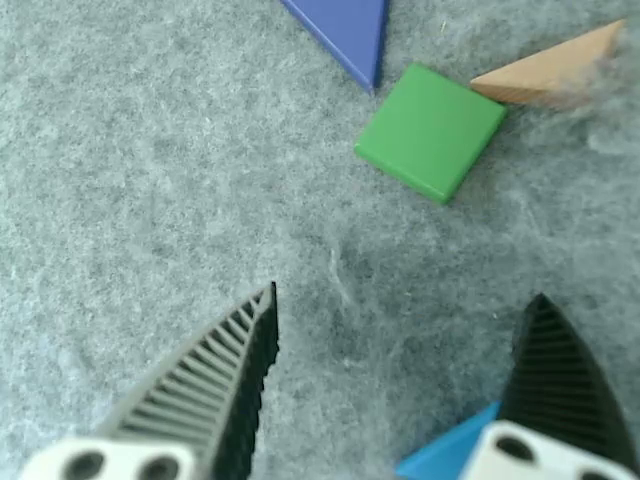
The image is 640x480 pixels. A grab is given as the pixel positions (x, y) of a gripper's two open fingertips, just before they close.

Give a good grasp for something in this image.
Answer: [[430, 37], [570, 152]]

